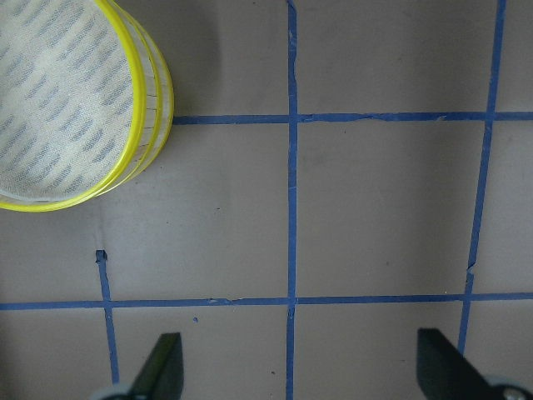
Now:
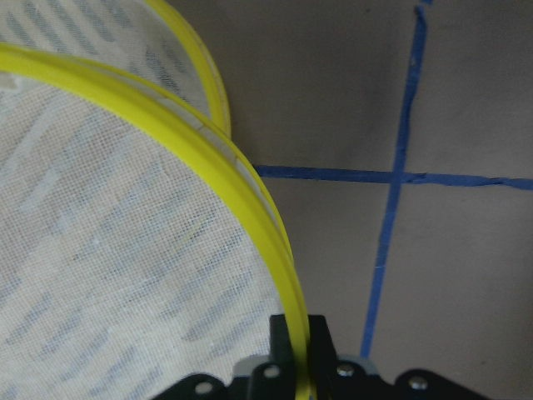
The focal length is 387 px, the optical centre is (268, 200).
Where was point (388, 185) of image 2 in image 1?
[288, 124]
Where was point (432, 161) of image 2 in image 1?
[316, 104]
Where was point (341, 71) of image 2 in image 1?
[242, 45]
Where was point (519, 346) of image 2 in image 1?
[412, 247]
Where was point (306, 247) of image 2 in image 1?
[235, 176]
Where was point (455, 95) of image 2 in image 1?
[324, 55]
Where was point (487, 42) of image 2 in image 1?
[340, 17]
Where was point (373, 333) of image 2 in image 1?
[295, 243]
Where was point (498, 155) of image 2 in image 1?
[363, 96]
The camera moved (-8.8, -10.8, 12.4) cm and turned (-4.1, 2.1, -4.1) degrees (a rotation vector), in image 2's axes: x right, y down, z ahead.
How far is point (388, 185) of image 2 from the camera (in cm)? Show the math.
In image 1: (288, 124)
Lens distortion: small
Corrected for the turn = (288, 124) rotated by (4.1, -2.1, 4.1) degrees = (280, 96)
Parallax in x = 280 - 388 = -108 px
Pixels from centre = 280 - 268 = 12 px
Depth = (focal length × move right - pixels from centre × move ahead) / parallax = (387 × (-8.8) - 12 × 12.4) / (-108) = (-3405.6 - 148.8) / (-108) = -3554.4 / (-108) = 32.9 cm
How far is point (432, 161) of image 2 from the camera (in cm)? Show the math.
In image 1: (316, 104)
Lens distortion: small
Corrected for the turn = (316, 104) rotated by (4.1, -2.1, 4.1) degrees = (310, 78)
Parallax in x = 310 - 432 = -122 px
Pixels from centre = 310 - 268 = 42 px
Depth = (focal length × move right - pixels from centre × move ahead) / parallax = (387 × (-8.8) - 42 × 12.4) / (-122) = (-3405.6 - 520.8) / (-122) = -3926.4 / (-122) = 32.2 cm
